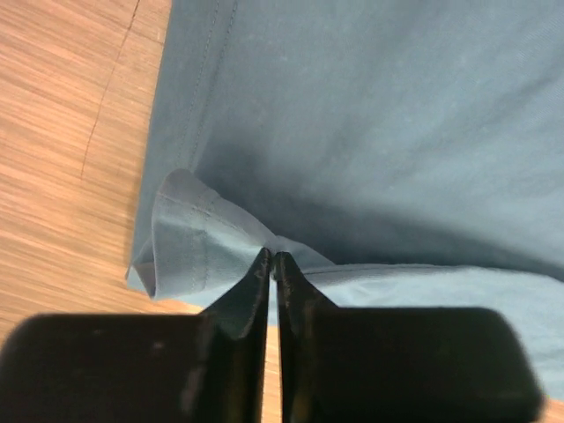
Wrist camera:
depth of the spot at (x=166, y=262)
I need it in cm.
17.0 cm

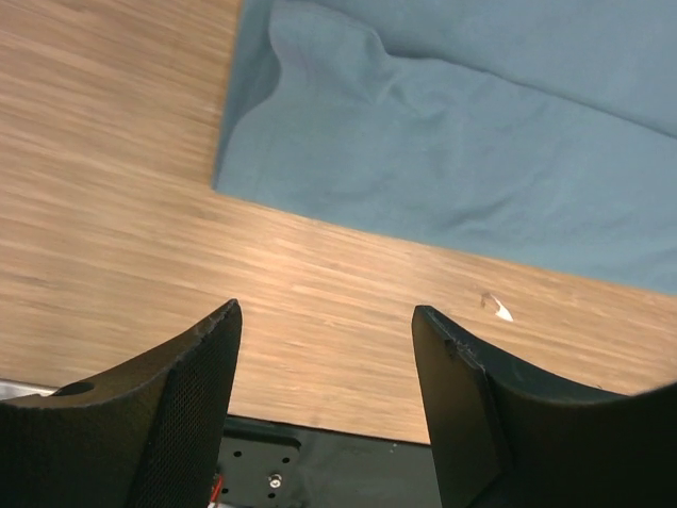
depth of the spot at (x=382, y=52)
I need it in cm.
25.1 cm

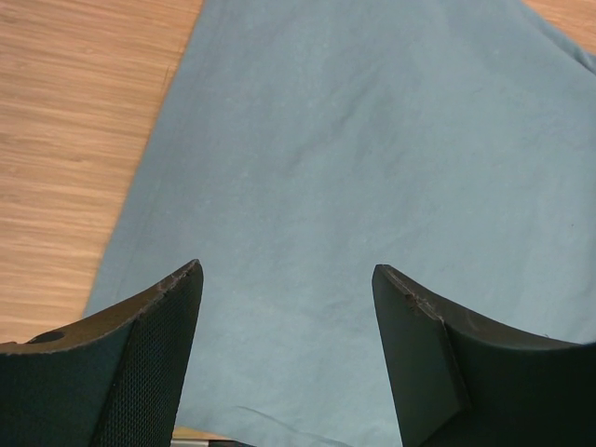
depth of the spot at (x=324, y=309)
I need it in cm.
35.0 cm

